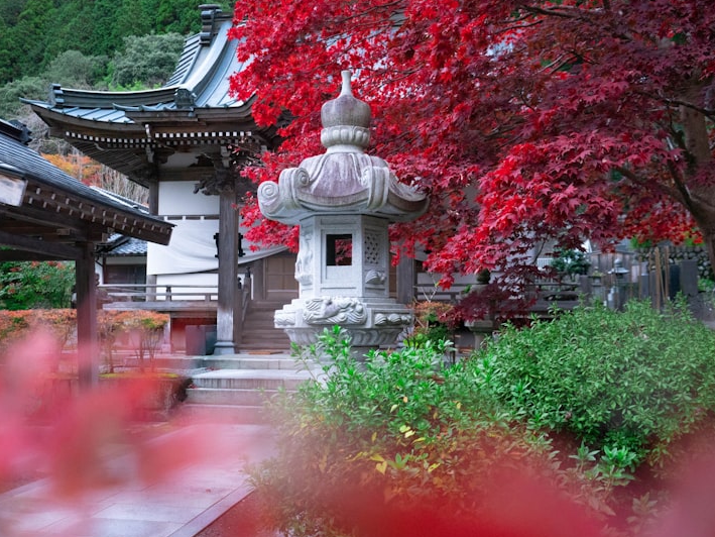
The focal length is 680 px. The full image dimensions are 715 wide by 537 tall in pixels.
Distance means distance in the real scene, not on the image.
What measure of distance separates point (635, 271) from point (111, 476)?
16680 millimetres

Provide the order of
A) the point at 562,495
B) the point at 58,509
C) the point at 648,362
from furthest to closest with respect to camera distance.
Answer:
the point at 648,362 → the point at 562,495 → the point at 58,509

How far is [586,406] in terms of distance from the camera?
13.5ft

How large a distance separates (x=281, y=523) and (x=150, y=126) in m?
9.64

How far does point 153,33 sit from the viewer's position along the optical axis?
35851 mm

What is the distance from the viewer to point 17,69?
35101mm

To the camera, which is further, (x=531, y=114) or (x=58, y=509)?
(x=531, y=114)

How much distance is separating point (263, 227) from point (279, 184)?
197cm

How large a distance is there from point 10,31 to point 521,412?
131 ft

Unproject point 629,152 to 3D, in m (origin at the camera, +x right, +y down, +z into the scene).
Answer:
(1.86, -0.79, 4.73)

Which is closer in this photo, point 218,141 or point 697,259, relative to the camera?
point 218,141

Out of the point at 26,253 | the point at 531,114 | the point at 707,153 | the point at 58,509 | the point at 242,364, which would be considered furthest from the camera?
the point at 242,364

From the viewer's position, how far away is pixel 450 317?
6889mm

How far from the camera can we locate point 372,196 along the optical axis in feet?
17.9

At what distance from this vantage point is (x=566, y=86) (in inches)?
205

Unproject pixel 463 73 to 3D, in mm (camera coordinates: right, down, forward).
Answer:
(870, -1606, 5624)

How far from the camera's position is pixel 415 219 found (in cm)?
643

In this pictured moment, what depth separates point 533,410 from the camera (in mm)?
3954

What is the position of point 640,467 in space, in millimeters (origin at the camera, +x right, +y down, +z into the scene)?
(1770, 1244, 4350)

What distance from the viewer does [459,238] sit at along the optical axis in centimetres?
523

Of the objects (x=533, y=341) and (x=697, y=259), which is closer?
(x=533, y=341)

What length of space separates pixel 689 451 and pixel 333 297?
2.80m

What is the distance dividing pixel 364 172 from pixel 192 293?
9031mm
